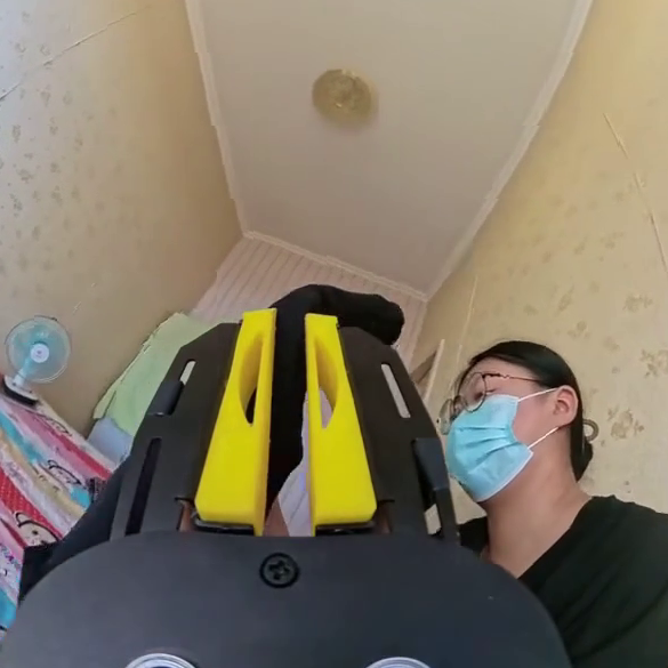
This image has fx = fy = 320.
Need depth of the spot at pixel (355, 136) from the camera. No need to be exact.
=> 201 centimeters.
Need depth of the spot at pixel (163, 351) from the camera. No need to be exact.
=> 258 centimeters.
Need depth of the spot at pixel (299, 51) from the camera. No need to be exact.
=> 156 centimeters.
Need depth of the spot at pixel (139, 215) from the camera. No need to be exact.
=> 204 centimeters.
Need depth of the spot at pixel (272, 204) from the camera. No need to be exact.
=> 290 centimeters.
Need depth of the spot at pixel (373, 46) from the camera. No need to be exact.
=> 142 centimeters.
